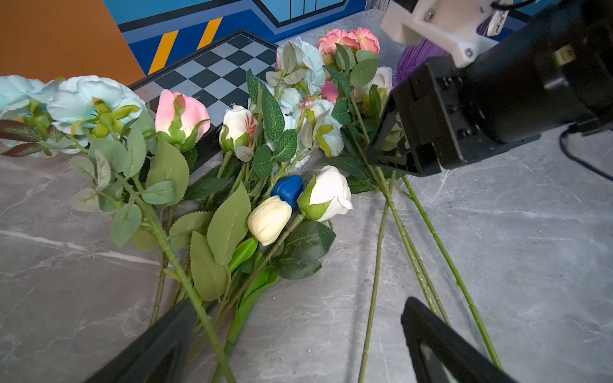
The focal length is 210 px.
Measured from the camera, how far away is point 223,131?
0.262m

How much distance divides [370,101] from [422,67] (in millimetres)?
182

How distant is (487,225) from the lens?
260mm

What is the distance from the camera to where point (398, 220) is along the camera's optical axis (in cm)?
24.1

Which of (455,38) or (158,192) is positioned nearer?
(455,38)

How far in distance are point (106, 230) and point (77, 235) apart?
0.030m

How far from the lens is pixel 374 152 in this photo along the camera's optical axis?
0.211 m

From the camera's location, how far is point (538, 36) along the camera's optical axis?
105 millimetres

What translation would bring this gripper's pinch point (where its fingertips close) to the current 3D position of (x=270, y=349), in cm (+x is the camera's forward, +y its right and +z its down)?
(9.7, -2.7, 8.5)

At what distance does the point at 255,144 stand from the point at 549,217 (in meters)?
0.374

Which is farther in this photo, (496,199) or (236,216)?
(496,199)

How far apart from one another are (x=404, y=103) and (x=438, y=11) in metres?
0.070

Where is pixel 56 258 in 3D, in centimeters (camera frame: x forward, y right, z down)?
(22.6, -25.6, 7.0)

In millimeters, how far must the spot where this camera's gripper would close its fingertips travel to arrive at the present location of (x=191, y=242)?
126

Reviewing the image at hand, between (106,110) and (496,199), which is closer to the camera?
(106,110)

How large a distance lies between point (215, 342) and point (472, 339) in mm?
228

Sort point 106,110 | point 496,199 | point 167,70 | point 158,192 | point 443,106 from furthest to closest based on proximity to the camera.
point 167,70, point 496,199, point 106,110, point 158,192, point 443,106

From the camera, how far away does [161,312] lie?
0.204m

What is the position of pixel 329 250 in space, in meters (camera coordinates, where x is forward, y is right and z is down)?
(0.239, 0.033, 0.065)

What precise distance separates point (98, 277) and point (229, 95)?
0.823 ft

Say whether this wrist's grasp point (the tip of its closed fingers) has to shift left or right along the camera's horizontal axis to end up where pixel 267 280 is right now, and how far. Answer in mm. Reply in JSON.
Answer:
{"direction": "left", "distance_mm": 32}

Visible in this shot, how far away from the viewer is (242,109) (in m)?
0.275

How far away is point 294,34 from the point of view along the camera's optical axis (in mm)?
512

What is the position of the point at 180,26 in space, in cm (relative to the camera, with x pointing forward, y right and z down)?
(37.1, -20.6, -26.2)

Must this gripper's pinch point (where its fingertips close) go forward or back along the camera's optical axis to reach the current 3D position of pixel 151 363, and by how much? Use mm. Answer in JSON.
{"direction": "back", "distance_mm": 30}

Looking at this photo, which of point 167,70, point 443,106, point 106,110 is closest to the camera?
point 443,106

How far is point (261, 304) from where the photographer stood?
0.210 m
